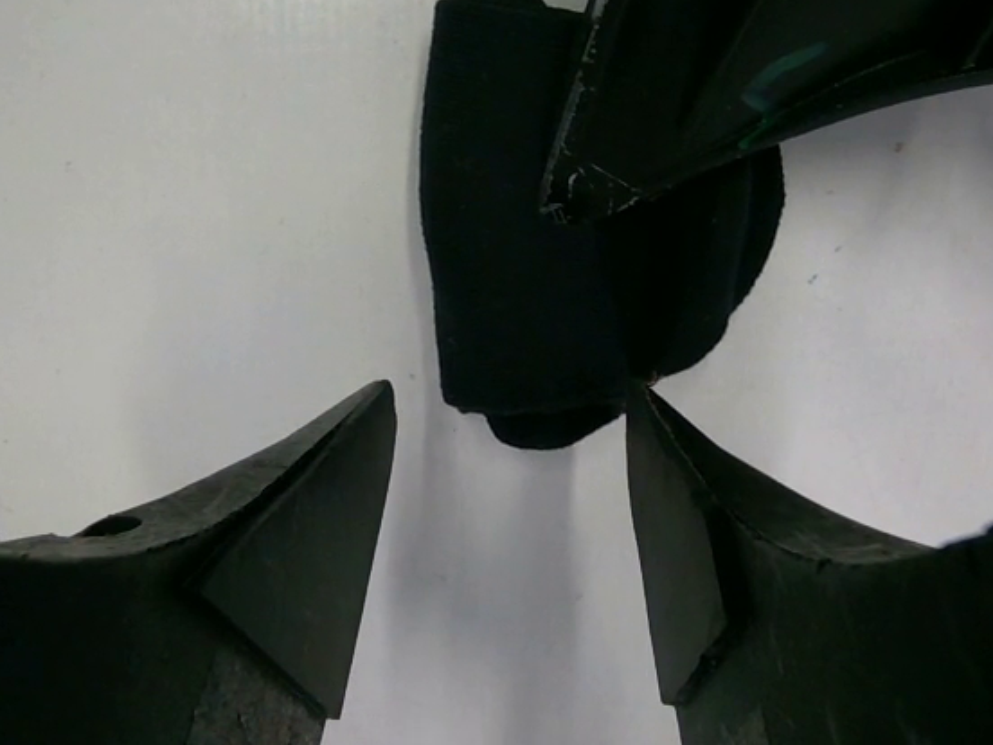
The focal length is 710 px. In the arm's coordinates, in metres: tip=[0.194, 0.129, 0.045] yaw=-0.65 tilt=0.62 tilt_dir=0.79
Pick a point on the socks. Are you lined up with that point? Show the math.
Socks: at (509, 229)
Going straight down, the gripper lands at: (503, 367)
Error right in the image ≈ 0.002 m
Error up in the image ≈ 0.033 m
Image right, in the arm's axes = (cos(yaw), sin(yaw)) = (cos(-0.65), sin(-0.65)) = (0.796, -0.605)
Image up, in the arm's axes = (-sin(yaw), cos(yaw)) = (0.605, 0.796)
Move = error right × image right + error up × image up = 0.002 × (0.796, -0.605) + 0.033 × (0.605, 0.796) = (0.022, 0.025) m
Target = tip + move = (0.194, 0.129) + (0.022, 0.025) = (0.216, 0.154) m
Length of the move = √(0.022² + 0.025²) = 0.033 m
Lined up (within 0.02 m)? 0.033 ≥ 0.02, so no
